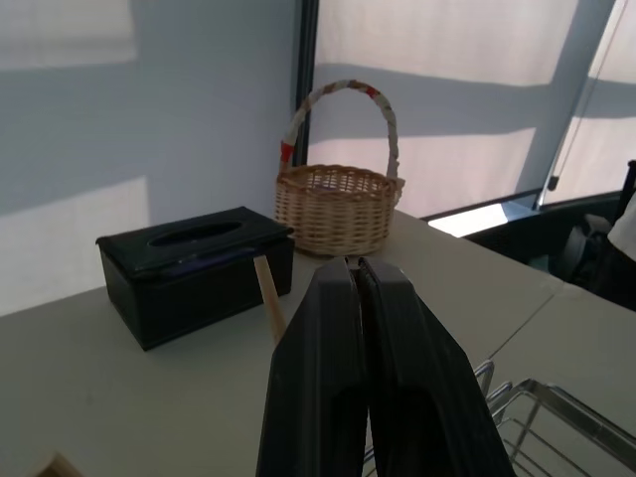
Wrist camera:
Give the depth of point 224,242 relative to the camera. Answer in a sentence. The range from the camera to point 224,242 is 44.6 cm.
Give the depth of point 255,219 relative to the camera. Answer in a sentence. The range from the camera to point 255,219 is 50.9 cm.
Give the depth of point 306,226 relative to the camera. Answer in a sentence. The range from the camera to point 306,226 is 57.8 cm.
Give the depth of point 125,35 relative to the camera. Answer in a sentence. The range from the camera to point 125,35 is 55.4 cm.
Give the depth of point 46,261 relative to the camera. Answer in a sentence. The range from the camera to point 46,261 is 61.0 cm.
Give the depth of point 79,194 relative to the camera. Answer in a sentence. The range from the camera to point 79,194 is 60.5 cm.
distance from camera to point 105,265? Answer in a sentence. The photo places point 105,265 at a depth of 44.4 cm.
